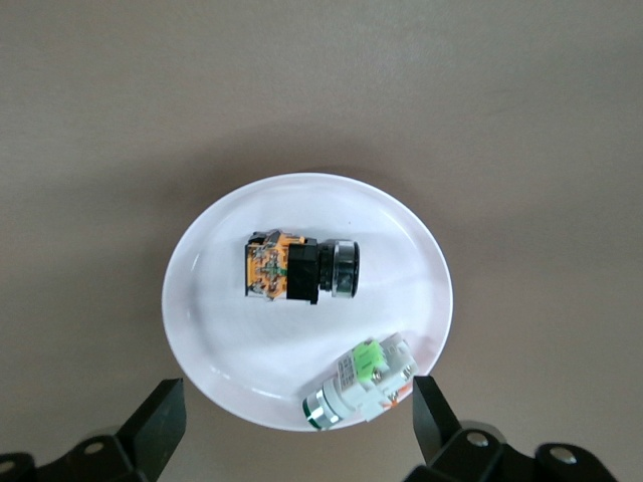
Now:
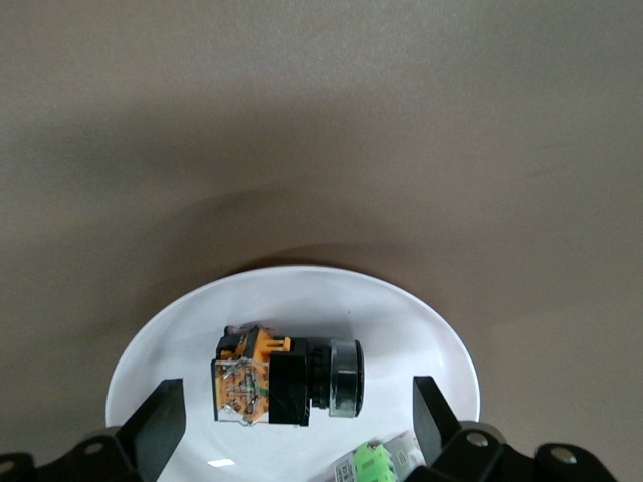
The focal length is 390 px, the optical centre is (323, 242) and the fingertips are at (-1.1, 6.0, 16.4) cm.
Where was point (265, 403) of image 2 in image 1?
[284, 282]
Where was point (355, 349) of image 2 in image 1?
[353, 247]
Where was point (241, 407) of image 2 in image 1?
[266, 285]
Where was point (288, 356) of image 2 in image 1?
[303, 245]
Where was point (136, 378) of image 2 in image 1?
[185, 273]
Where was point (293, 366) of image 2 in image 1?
[306, 252]
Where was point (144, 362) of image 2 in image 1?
[190, 259]
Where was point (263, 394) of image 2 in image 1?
[283, 274]
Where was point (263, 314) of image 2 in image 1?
[284, 220]
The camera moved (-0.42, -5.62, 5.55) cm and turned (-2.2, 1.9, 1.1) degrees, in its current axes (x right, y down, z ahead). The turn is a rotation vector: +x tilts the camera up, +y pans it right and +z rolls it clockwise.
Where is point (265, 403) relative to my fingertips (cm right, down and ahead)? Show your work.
In image 1: (284, 282)
Lens distortion: small
Corrected for the turn = (284, 282) rotated by (2.2, -1.9, -1.1) degrees = (272, 268)
Parallax in y = 268 − 403 = -135 px
Pixels from centre = 268 − 242 = 26 px
Depth = (focal length × move down − pixels from centre × move ahead) ÷ parallax = (390 × (-5.62) − 26 × 5.55) ÷ (-135) = (-2191.8 − 144.3) ÷ (-135) = -2336.1 ÷ (-135) = 17.3 cm
Right of the camera = (x − centre x) × depth ÷ focal length = (265 − 323) × 17.3 ÷ 390 = -2.6 cm
Down from the camera = (y − centre y) × depth ÷ focal length = (403 − 242) × 17.3 ÷ 390 = 7.1 cm
Offset = (right, down, depth) − fingertips = (-2.6, 7.1, 17.3) − (-1.1, 6.0, 16.4) = (-1.5, 1.1, 0.9) cm
Would closing now pinch that exact spot? maybe
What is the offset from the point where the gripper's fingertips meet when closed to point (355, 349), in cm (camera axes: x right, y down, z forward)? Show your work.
In image 1: (353, 247)
Lens distortion: small
Corrected for the turn = (353, 247) rotated by (2.2, -1.9, -1.1) degrees = (340, 232)
Parallax in y = 232 − 349 = -117 px
Pixels from centre = 232 − 242 = -10 px
Depth = (focal length × move down − pixels from centre × move ahead) ÷ parallax = (390 × (-5.62) − (-10) × 5.55) ÷ (-117) = (-2191.8 − (-55.5)) ÷ (-117) = -2136.3 ÷ (-117) = 18.3 cm
Right of the camera = (x − centre x) × depth ÷ focal length = (355 − 323) × 18.3 ÷ 390 = 1.5 cm
Down from the camera = (y − centre y) × depth ÷ focal length = (349 − 242) × 18.3 ÷ 390 = 5.0 cm
Offset = (right, down, depth) − fingertips = (1.5, 5.0, 18.3) − (-1.1, 6.0, 16.4) = (2.6, -1.0, 1.9) cm
Would closing now pinch that exact spot? no
